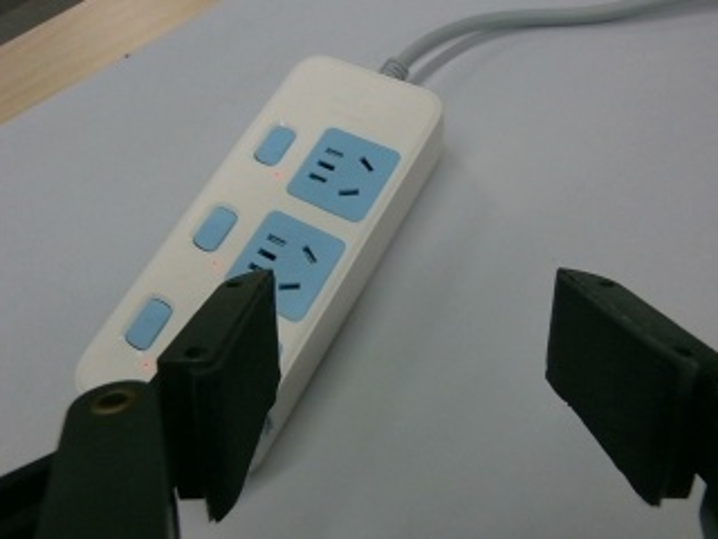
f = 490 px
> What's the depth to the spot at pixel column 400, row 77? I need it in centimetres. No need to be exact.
22 cm
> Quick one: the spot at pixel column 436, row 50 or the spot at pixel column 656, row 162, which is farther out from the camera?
the spot at pixel column 436, row 50
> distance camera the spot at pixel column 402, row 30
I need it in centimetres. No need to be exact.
25 cm
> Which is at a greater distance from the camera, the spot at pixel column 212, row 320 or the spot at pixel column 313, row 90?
the spot at pixel column 313, row 90
